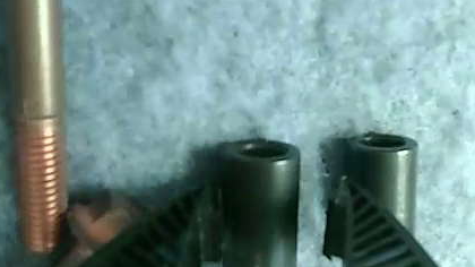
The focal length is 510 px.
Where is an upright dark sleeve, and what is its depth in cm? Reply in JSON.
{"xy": [260, 217], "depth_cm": 10.9}
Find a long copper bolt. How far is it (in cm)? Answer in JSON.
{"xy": [39, 53], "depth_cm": 9.5}
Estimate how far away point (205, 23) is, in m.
0.115
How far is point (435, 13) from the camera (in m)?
0.138
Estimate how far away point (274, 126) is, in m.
0.126
